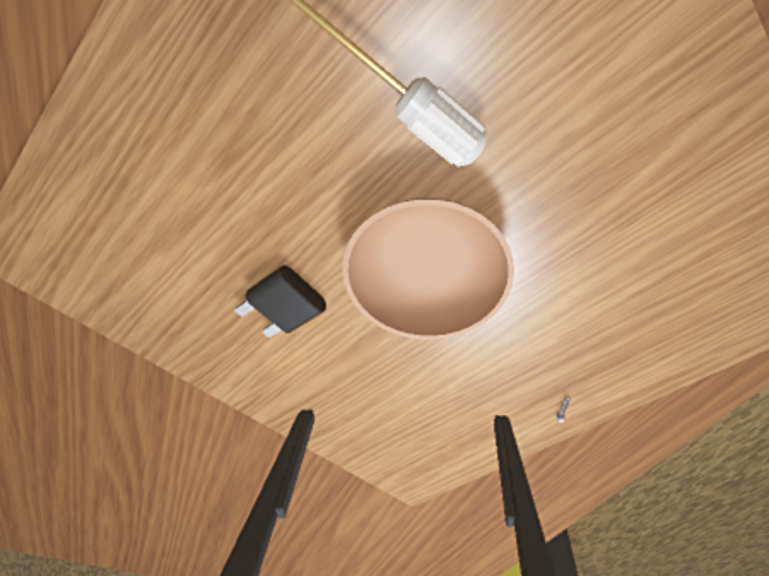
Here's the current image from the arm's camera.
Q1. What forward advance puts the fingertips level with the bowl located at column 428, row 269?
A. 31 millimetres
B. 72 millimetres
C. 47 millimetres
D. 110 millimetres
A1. D.

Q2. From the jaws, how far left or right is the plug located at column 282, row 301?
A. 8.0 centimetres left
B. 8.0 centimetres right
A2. A.

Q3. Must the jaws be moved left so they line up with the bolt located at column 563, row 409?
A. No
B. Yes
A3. A.

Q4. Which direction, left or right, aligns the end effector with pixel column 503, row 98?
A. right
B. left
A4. A.

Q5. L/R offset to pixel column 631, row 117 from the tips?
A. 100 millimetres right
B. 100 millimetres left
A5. A.

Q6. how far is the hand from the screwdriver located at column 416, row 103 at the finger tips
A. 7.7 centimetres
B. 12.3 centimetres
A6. B.

